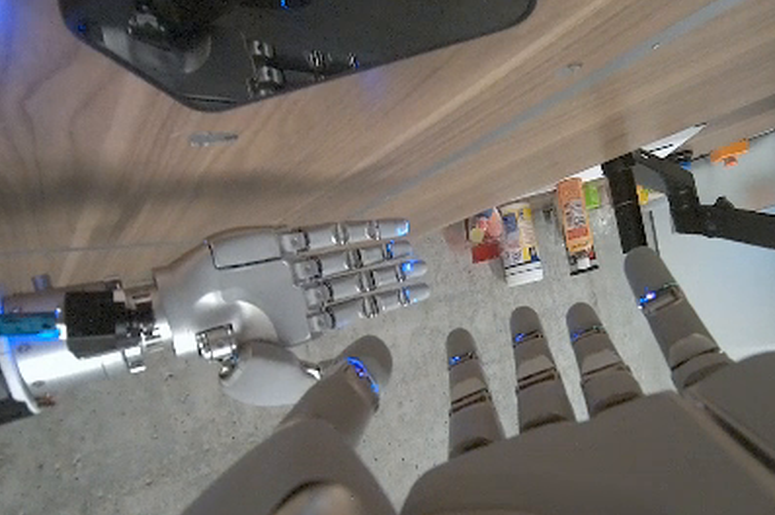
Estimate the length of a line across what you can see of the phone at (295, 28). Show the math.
True size ≈ 17.4 cm
Edges: (69, 28), (508, 28)
Apparent size = 508 - 69 = 439 px
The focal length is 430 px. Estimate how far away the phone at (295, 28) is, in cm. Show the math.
Distance from the camera = focal length * true size / apparent size = 430 * 17.4 / 439 = 17.0 cm
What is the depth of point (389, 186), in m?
0.482
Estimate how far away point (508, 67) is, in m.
0.268
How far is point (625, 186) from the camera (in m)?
0.609
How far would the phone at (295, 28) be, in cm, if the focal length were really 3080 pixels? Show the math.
Distance from the camera = focal length * true size / apparent size = 3080 * 17.4 / 439 = 122.1 cm
